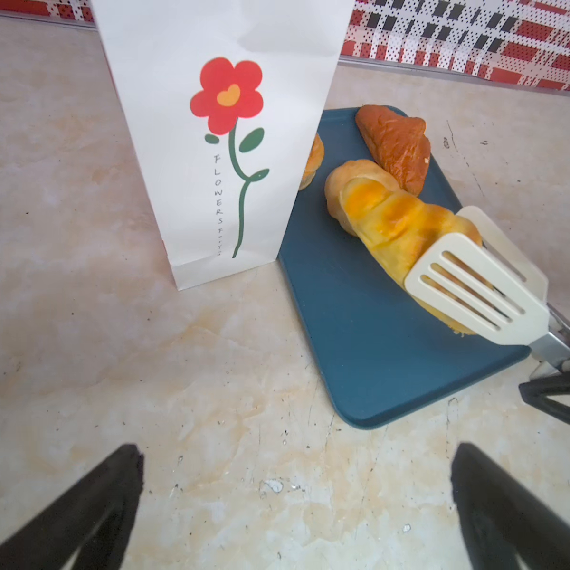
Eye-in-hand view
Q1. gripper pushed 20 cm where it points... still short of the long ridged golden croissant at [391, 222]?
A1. no

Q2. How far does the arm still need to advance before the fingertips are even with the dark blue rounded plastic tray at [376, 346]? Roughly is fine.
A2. 22 cm

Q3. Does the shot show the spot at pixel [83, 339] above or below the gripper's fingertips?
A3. above

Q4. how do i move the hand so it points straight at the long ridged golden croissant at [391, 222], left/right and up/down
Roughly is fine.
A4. 7 cm right, then 2 cm up

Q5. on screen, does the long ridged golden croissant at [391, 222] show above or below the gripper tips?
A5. above

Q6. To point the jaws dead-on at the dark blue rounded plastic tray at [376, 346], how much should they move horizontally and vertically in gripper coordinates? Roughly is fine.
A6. 9 cm right, then 13 cm down

